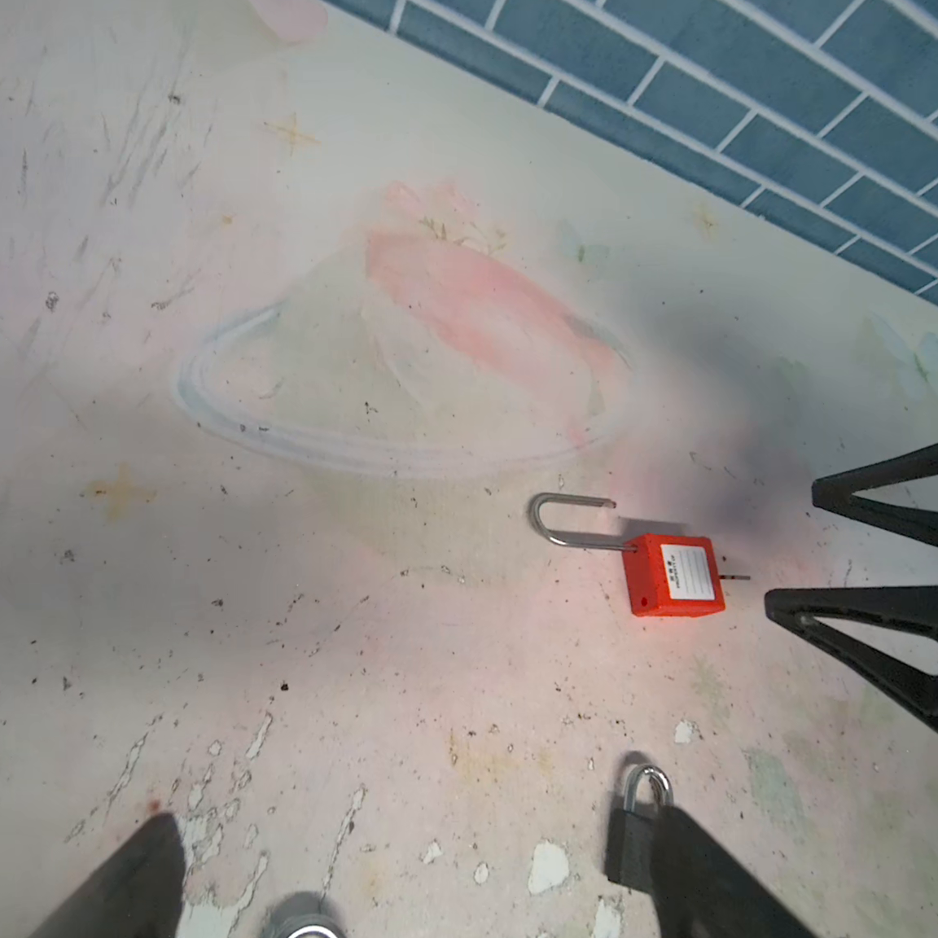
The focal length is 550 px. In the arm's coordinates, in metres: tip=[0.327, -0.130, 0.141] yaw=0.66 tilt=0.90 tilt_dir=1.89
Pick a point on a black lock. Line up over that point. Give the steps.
Black lock: pixel (624, 861)
Going straight down, the gripper lands at: (268, 788)
Error right in the image ≈ 0.154 m
Error up in the image ≈ -0.031 m
Image right, in the arm's axes = (cos(yaw), sin(yaw)) = (cos(0.66), sin(0.66)) = (0.790, 0.613)
Image up, in the arm's axes = (-sin(yaw), cos(yaw)) = (-0.613, 0.790)
Move = error right × image right + error up × image up = 0.154 × (0.790, 0.613) + (-0.031) × (-0.613, 0.790) = (0.141, 0.070) m
Target = tip + move = (0.327, -0.130) + (0.141, 0.070) = (0.468, -0.060) m
Distance to move = √(0.141² + 0.070²) = 0.157 m
Lined up before the move (within 0.02 m)? 0.157 ≥ 0.02, so no
